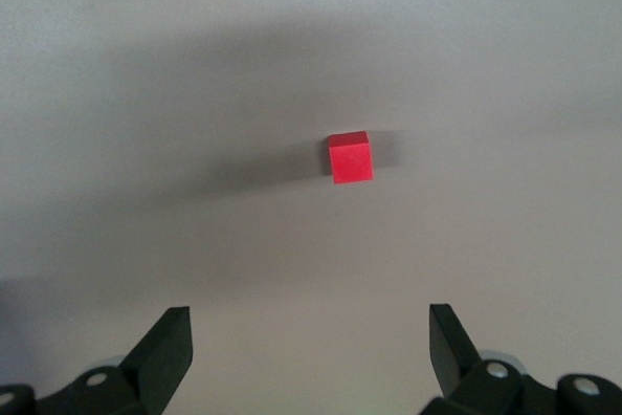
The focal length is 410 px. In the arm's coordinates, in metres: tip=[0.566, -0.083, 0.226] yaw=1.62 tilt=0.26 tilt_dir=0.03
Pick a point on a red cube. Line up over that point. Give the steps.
Red cube: pixel (349, 155)
Where the gripper would land: (324, 138)
Gap right in the image ~ 0.022 m
Gap up in the image ~ -0.005 m
Image right, in the arm's axes = (cos(yaw), sin(yaw)) = (cos(1.62), sin(1.62)) = (-0.049, 0.999)
Image up, in the arm's axes = (-sin(yaw), cos(yaw)) = (-0.999, -0.049)
Move = gap right * image right + gap up * image up = 0.022 * (-0.049, 0.999) + (-0.005) * (-0.999, -0.049) = (0.004, 0.022) m
Goal = tip + move = (0.566, -0.083) + (0.004, 0.022) = (0.570, -0.061) m
Distance to move = sqrt(0.004**2 + 0.022**2) = 0.022 m
Lined up already (within 0.02 m)? 0.022 >= 0.02, so no
